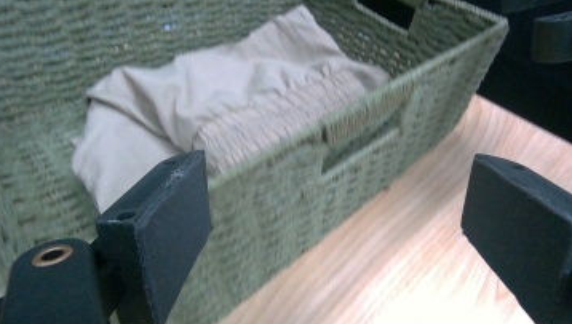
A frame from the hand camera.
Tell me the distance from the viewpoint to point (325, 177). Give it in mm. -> 209
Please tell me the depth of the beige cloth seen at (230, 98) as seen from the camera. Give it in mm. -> 289
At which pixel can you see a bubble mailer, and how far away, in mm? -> Not visible
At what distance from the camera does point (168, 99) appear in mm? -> 281
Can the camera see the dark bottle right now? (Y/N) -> N
